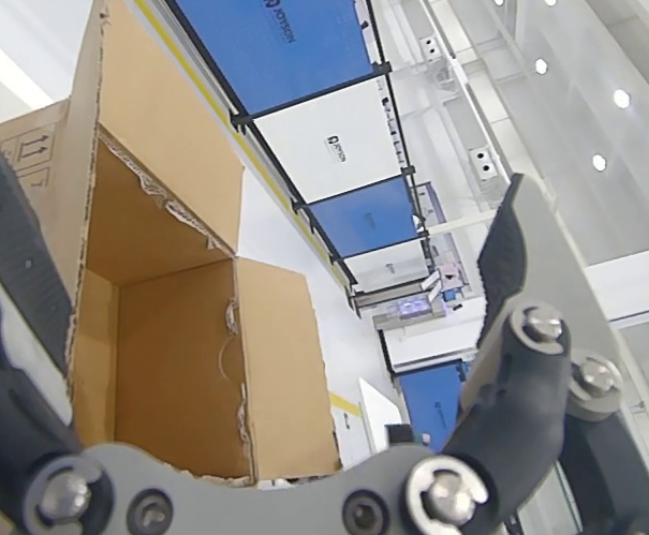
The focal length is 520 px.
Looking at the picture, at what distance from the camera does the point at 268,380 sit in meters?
0.571

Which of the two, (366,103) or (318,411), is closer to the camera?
(318,411)

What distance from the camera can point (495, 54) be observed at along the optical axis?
262.68 inches

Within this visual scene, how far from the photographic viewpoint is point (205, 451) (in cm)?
53.2

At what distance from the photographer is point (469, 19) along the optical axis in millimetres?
6650

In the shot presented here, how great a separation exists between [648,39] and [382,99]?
3.294m

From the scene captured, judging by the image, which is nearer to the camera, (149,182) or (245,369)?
(149,182)

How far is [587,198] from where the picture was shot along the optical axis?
249.61 inches

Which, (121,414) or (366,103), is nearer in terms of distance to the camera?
(121,414)

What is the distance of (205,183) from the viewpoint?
0.531 meters

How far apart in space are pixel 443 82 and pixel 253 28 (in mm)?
4283

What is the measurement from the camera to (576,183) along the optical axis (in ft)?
20.918

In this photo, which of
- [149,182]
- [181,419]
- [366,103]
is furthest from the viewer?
[366,103]

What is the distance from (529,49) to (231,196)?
701.6cm

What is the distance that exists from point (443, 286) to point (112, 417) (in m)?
6.097

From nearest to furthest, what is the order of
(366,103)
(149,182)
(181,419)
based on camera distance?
(149,182), (181,419), (366,103)

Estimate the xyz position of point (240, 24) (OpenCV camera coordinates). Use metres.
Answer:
(-0.452, -1.357, 2.662)

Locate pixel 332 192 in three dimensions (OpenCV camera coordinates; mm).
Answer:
(74, -630, 4351)

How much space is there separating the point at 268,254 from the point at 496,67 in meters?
4.841

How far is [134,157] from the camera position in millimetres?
408

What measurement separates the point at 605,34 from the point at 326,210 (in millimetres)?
3548

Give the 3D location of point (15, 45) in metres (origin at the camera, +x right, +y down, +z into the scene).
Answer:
(-0.934, -0.656, 1.346)

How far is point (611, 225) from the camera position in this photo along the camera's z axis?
6238 mm
